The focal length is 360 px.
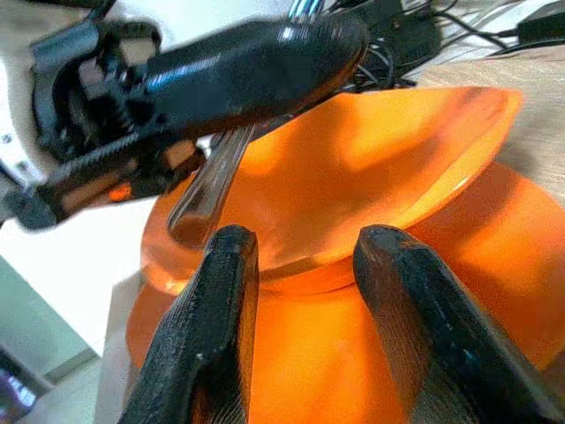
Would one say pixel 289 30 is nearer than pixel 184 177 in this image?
Yes

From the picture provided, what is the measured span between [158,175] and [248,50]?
5.4 centimetres

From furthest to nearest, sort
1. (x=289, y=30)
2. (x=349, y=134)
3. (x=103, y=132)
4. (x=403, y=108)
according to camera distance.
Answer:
1. (x=349, y=134)
2. (x=403, y=108)
3. (x=103, y=132)
4. (x=289, y=30)

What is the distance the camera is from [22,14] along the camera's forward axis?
0.12m

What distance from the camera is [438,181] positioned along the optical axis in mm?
128

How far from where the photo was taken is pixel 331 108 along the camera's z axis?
242mm

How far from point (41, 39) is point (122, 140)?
0.131 feet

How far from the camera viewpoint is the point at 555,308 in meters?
0.11

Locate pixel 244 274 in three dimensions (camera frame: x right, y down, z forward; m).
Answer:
(-0.008, 0.014, 0.073)

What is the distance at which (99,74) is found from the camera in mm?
108

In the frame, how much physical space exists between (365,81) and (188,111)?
40.8cm

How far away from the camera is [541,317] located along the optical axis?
111 millimetres

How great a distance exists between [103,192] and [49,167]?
2.4cm

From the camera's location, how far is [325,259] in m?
0.13

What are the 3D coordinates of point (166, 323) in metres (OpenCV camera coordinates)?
(-0.021, 0.021, 0.063)

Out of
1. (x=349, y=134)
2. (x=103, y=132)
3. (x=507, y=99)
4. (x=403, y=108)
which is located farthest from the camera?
(x=349, y=134)

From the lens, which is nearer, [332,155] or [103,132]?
[103,132]

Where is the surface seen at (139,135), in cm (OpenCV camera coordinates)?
(-4.5, -2.3, 11.2)

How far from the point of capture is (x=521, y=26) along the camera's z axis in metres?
0.36

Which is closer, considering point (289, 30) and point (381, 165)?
point (289, 30)

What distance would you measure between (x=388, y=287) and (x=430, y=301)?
14mm

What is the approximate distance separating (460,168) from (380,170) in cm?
10.0

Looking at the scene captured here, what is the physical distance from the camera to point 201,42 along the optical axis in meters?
0.10
